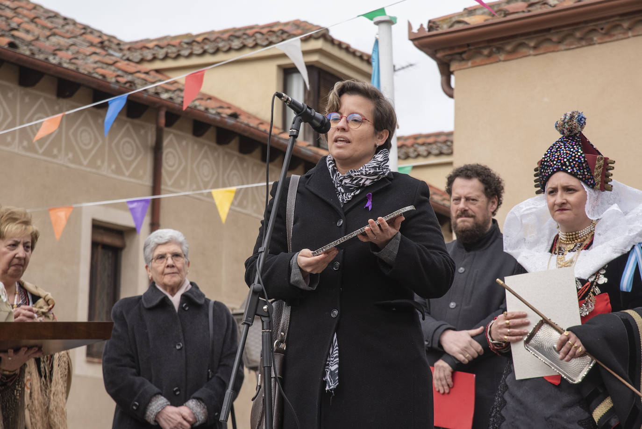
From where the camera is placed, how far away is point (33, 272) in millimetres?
10477

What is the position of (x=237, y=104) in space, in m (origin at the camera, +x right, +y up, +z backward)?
(-1.50, 1.97, -15.91)

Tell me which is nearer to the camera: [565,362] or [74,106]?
[565,362]

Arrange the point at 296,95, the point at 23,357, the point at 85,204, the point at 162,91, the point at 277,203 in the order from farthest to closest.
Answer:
the point at 296,95, the point at 162,91, the point at 85,204, the point at 23,357, the point at 277,203

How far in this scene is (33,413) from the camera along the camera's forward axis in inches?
194

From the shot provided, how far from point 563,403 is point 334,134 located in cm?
154

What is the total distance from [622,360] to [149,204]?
9177 millimetres

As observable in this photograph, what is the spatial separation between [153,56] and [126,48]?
0.55 m

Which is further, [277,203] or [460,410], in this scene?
[460,410]

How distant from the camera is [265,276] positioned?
320 centimetres

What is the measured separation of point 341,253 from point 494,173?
89.2 inches

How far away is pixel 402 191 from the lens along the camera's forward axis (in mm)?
3346

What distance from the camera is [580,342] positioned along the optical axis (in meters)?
3.62

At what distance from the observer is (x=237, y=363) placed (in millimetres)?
3027

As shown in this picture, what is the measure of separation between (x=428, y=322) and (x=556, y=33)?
4.49 m

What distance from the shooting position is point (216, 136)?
13422 mm

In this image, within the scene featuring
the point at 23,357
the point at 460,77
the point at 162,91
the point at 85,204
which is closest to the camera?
the point at 23,357

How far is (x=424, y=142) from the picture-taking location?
17.3 m

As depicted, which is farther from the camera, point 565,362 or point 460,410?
point 460,410

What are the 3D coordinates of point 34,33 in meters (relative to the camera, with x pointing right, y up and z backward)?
(-4.00, 2.52, -12.33)

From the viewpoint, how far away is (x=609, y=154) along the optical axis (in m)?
7.77

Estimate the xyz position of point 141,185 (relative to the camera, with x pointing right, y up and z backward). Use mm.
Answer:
(-2480, 406, -12211)

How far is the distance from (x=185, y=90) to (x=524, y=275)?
4065 millimetres
